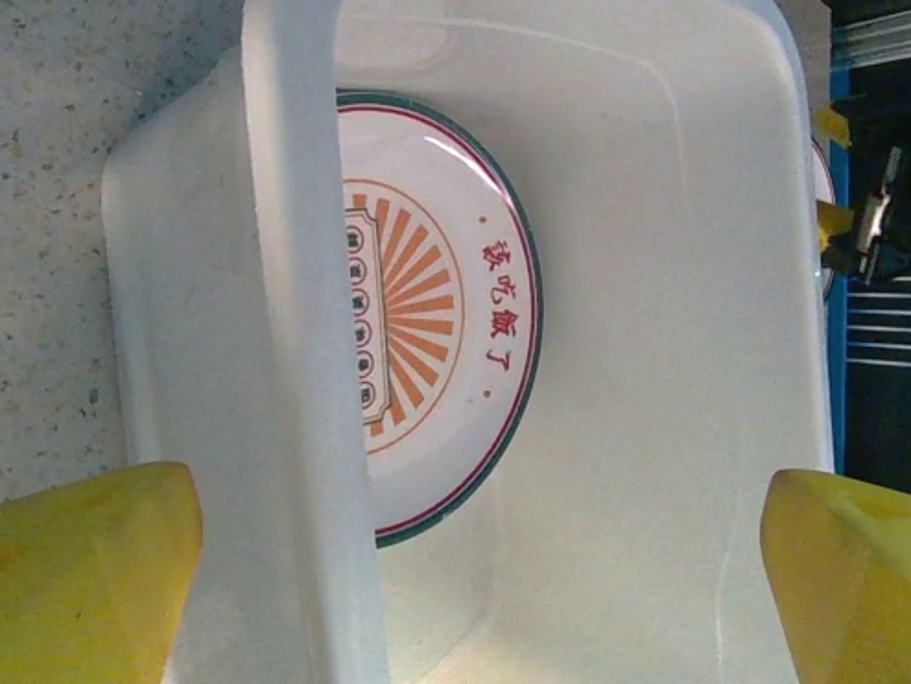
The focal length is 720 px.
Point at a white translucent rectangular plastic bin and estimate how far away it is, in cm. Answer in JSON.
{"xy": [626, 76], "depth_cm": 28.8}
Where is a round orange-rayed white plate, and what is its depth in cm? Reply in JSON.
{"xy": [445, 284], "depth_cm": 32.9}
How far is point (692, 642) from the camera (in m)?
0.32
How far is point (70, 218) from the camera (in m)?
0.26
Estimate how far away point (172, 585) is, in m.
0.09
